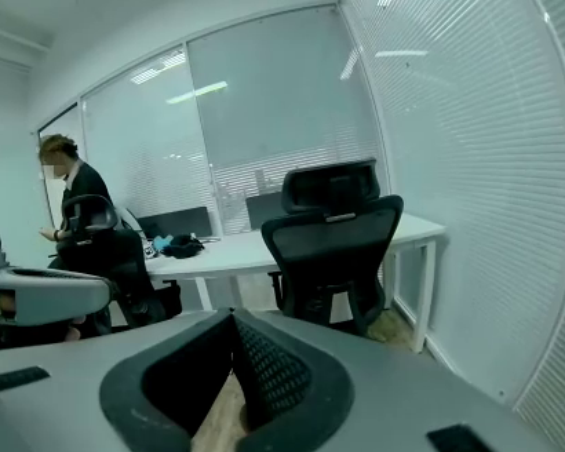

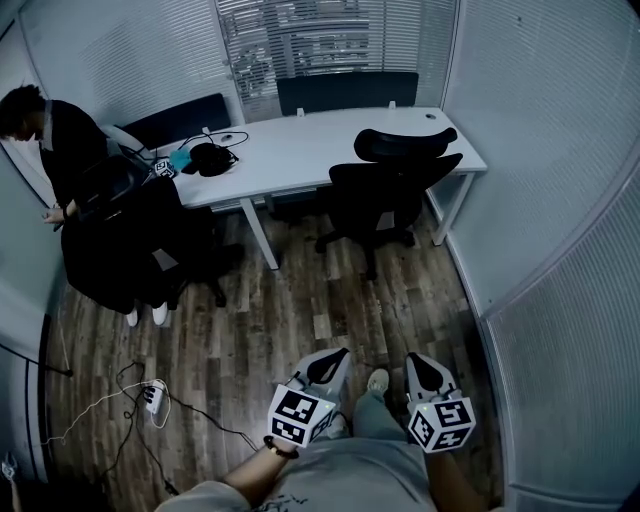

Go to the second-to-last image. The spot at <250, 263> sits 97.5 centimetres from the camera.
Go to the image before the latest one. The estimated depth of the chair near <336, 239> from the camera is 77.5 centimetres.
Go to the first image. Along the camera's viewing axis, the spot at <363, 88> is 136.0 centimetres out.
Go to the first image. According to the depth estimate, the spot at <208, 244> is 133.8 centimetres from the camera.
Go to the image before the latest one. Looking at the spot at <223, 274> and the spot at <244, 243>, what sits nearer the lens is the spot at <223, 274>.
